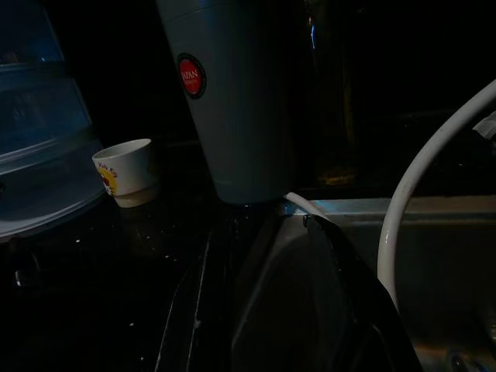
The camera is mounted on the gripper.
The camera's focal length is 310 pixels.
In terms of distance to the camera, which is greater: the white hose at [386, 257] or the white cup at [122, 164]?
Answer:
the white cup
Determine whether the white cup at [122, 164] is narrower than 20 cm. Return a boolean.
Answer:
true
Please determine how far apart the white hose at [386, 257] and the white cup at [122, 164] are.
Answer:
35.5 cm
